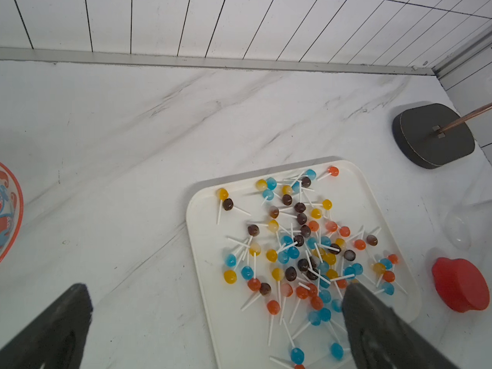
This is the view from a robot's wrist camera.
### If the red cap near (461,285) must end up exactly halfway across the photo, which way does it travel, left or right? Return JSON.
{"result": "left"}

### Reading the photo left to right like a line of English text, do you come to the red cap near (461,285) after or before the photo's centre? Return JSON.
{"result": "after"}

